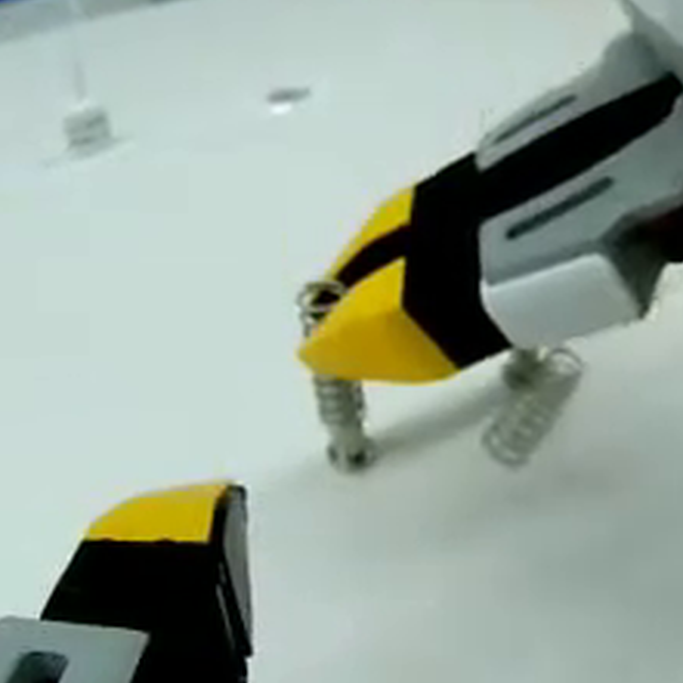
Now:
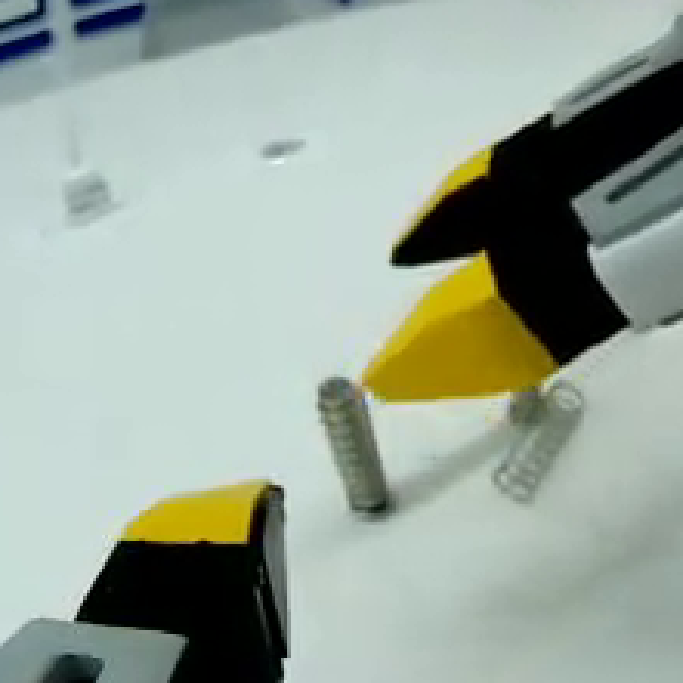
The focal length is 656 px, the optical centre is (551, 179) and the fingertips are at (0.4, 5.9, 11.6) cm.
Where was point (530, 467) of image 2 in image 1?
[521, 430]
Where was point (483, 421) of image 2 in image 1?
[475, 380]
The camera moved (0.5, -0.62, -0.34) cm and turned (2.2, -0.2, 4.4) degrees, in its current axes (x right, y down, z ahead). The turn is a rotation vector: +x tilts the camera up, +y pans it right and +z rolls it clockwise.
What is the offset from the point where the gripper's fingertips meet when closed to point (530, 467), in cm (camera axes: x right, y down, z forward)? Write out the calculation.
Match in image 1: (521, 430)
Lens distortion: too large to triangulate
Depth ~ 22.1 cm
Right of the camera ~ -0.8 cm
Down from the camera ~ 10.4 cm
Offset = (right, down, depth) - fingertips = (-0.8, 10.4, 22.1) - (0.4, 5.9, 11.6) = (-1.2, 4.5, 10.5) cm
Would the fingertips close on that exact spot? no
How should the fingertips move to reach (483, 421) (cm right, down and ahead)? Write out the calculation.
Match in image 1: (475, 380)
Lens distortion: too large to triangulate
Depth ~ 24.8 cm
Right of the camera ~ -2.7 cm
Down from the camera ~ 9.7 cm
Offset = (right, down, depth) - fingertips = (-2.7, 9.7, 24.8) - (0.4, 5.9, 11.6) = (-3.1, 3.8, 13.2) cm
Would the fingertips close on that exact spot? no
